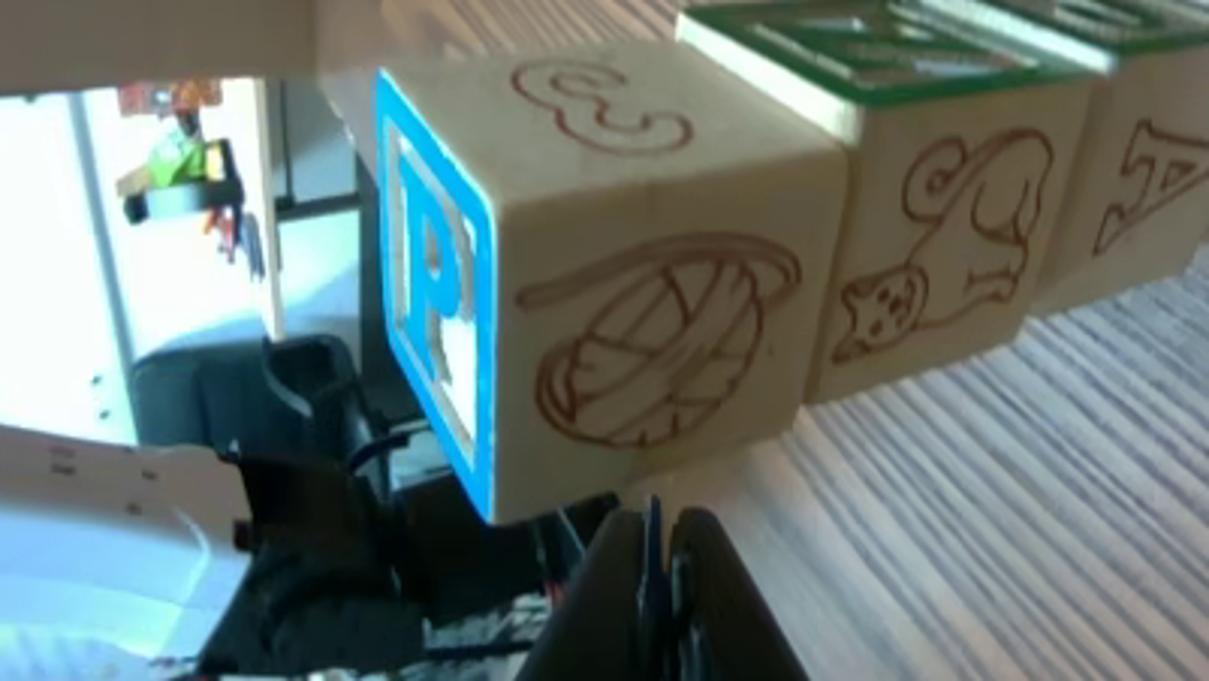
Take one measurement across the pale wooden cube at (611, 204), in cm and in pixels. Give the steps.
Real size ≈ 3.8 cm
Edge pixels: (595, 46), (639, 474)
Apparent size = √((639 − 595)² + (474 − 46)²) = 430 px
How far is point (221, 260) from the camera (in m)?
2.687
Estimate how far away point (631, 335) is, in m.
0.073
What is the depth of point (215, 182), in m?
2.363
